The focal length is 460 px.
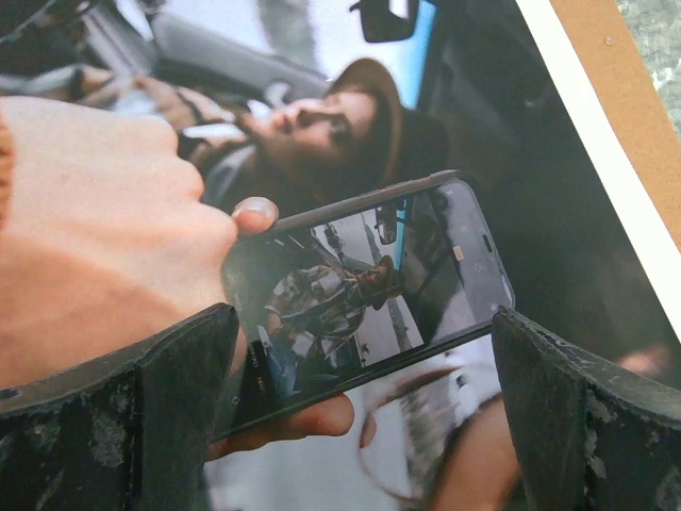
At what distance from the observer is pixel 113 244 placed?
186 mm

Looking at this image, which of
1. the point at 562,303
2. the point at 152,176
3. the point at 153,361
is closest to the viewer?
the point at 153,361

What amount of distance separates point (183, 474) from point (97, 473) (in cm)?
3.7

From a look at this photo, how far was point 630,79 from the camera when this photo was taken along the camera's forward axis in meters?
0.215

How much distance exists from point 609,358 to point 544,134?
10.2cm

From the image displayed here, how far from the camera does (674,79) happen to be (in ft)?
0.720

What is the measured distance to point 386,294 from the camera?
0.581 feet

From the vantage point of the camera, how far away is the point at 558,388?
0.089 m

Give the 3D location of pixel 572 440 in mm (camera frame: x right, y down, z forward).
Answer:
(44, 35, 83)

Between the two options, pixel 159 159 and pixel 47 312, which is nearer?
pixel 47 312

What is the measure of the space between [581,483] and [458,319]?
9.6 centimetres

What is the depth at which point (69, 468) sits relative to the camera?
7.4 centimetres

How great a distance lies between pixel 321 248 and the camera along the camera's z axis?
184 mm

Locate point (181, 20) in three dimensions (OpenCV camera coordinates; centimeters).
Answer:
(-7.5, -11.1, 22.5)

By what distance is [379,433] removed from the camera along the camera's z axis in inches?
6.27

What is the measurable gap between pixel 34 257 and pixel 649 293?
0.243 m

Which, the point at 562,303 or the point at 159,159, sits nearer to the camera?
the point at 562,303

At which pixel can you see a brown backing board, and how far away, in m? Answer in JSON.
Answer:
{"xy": [666, 160], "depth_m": 0.199}
